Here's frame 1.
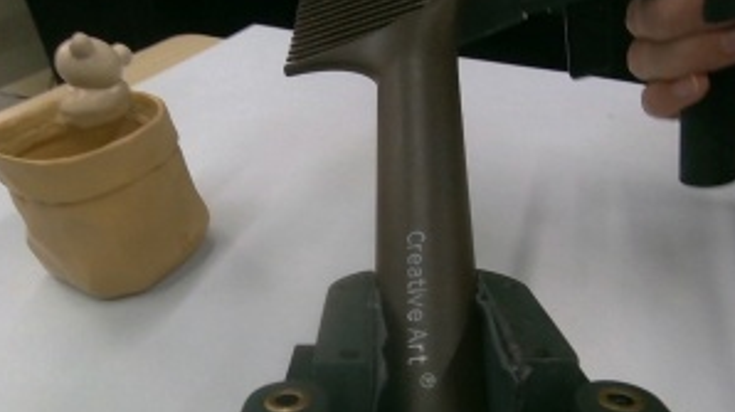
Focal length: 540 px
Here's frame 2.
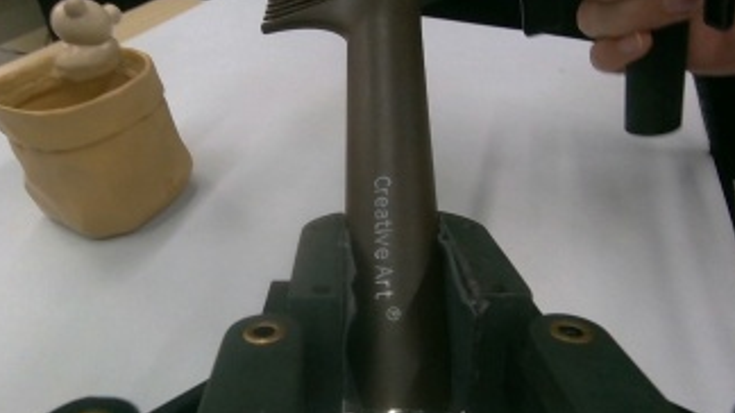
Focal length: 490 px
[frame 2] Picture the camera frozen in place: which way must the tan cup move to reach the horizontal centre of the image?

right

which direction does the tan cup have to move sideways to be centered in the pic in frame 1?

right

